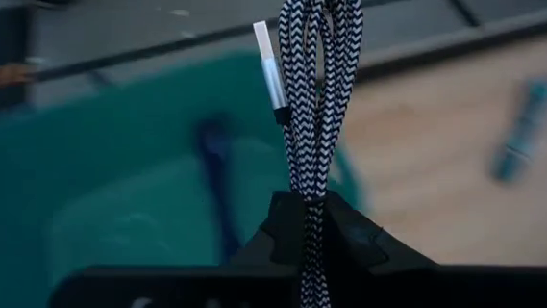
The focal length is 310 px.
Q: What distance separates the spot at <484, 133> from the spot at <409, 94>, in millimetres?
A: 98 mm.
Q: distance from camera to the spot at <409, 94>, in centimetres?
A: 38.2 cm.
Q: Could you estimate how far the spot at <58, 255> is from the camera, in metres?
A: 0.302 m.
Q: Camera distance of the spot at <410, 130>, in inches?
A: 14.2 in.
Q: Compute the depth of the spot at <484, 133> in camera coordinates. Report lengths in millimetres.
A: 355 mm.
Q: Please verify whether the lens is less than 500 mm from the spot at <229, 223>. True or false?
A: True.
